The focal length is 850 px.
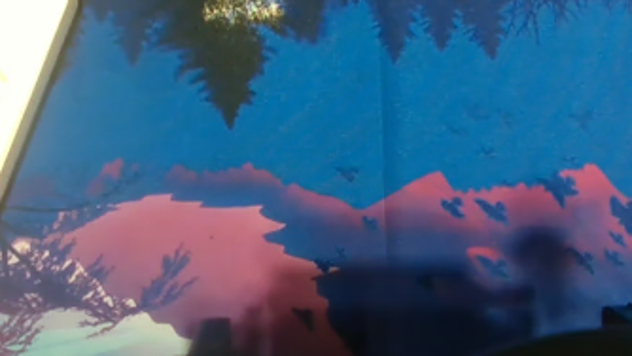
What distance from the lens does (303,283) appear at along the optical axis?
434mm

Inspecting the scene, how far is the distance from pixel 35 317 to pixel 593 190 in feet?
0.938

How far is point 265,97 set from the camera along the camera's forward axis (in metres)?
0.424

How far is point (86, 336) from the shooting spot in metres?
0.430

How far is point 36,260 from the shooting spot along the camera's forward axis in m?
0.425

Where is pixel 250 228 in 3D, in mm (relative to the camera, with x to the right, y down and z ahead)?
(-33, 25, 430)

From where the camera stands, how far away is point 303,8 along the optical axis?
42.1 cm

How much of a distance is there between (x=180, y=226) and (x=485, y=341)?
0.163 meters

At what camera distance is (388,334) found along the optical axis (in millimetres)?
439

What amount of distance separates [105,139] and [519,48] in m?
0.211

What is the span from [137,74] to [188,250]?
0.301 feet

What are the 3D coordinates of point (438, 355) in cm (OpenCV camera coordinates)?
(6.1, 8.8, 44.1)

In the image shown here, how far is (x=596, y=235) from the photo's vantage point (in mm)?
440

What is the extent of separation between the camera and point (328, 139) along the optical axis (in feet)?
1.404

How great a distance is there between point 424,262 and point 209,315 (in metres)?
0.111

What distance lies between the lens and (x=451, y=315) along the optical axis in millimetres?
440

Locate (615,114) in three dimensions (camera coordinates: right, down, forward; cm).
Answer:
(14.9, -3.2, 43.5)

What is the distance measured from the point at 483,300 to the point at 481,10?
0.474 ft
